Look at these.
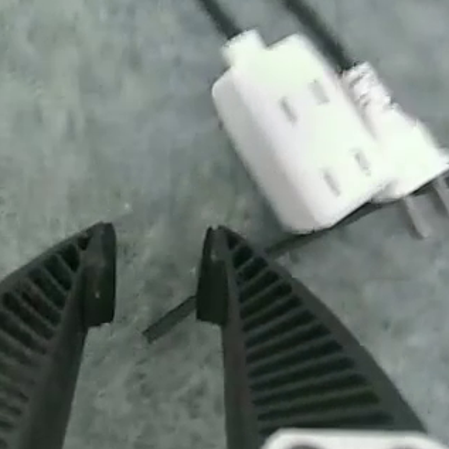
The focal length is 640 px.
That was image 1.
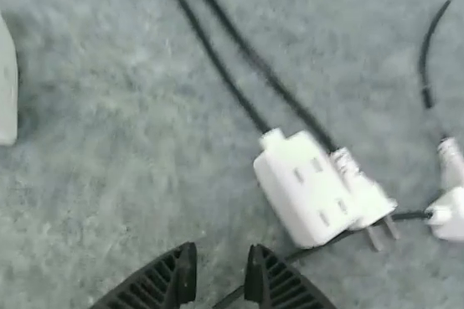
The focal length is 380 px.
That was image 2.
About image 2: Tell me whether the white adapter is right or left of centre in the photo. right
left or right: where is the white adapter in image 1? right
